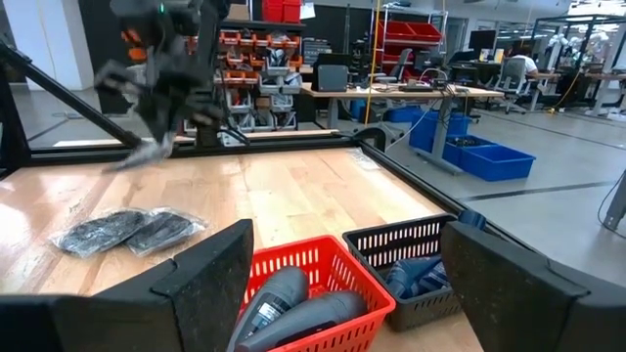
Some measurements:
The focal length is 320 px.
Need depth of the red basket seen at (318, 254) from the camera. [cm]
32.4 centimetres
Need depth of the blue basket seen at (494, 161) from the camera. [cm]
276.4 centimetres
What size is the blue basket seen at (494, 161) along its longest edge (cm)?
63.1 centimetres
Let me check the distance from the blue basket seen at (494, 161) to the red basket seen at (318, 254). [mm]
2917 millimetres
